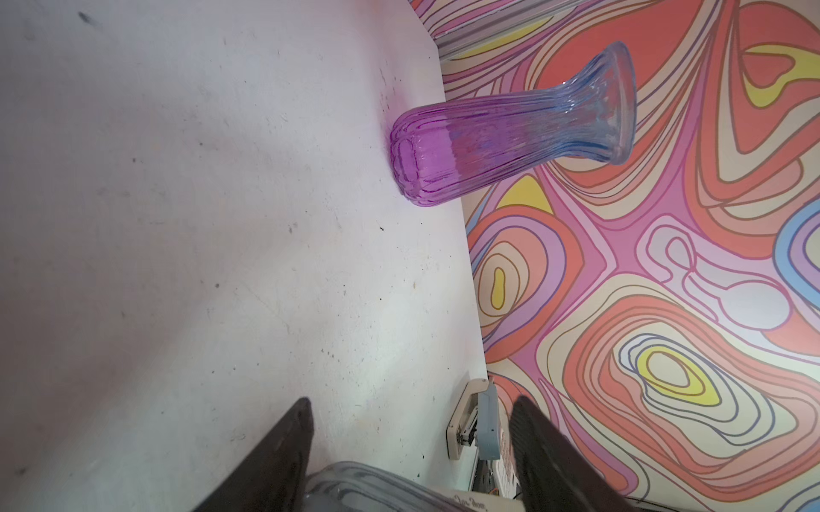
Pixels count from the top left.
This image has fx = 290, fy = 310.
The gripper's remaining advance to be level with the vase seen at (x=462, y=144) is 25.2 cm.
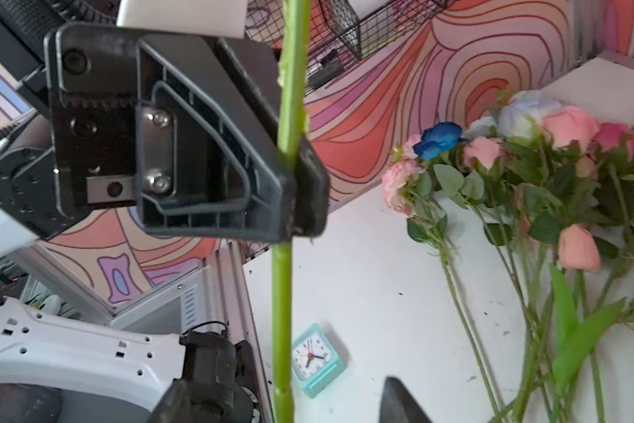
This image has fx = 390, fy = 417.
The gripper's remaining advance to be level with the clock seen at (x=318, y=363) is 28.2 cm.
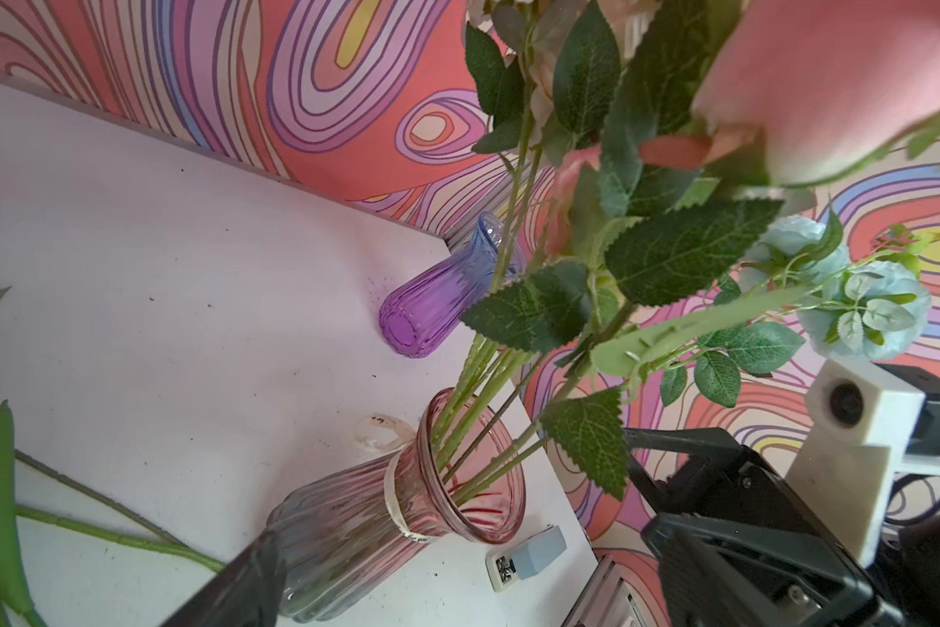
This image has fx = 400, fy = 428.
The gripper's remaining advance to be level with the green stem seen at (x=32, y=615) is 8.1 cm.
